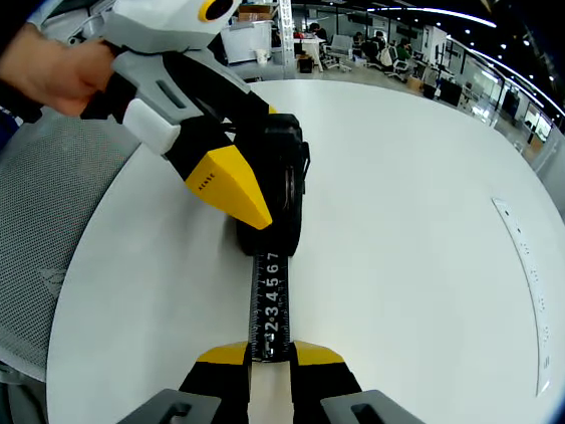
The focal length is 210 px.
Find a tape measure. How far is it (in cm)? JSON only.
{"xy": [270, 284], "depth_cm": 13.0}
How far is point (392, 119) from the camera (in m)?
0.283
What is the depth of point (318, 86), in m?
0.387
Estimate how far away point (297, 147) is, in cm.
11.4
